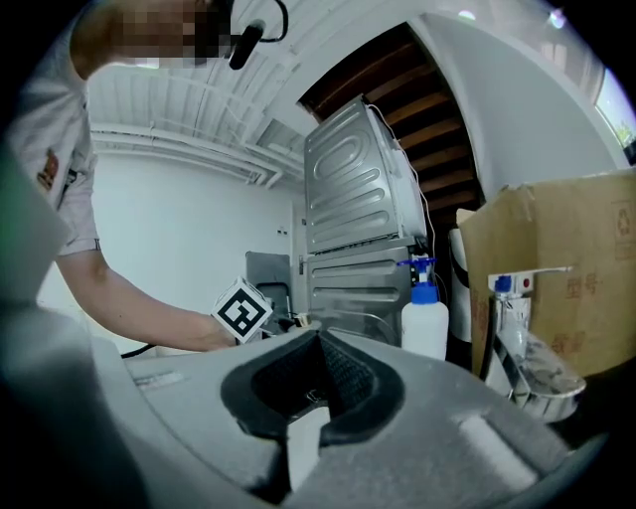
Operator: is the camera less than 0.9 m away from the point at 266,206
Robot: no
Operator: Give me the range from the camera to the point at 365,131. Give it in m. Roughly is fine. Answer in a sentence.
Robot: From the lens, the point at 365,131 is about 0.57 m away.
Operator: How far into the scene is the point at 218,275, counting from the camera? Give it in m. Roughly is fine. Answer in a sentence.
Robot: From the viewpoint of this photo, the point at 218,275 is 1.67 m away.
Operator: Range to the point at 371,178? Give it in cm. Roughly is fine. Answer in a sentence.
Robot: The camera is separated from the point at 371,178 by 55 cm.
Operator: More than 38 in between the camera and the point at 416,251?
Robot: no
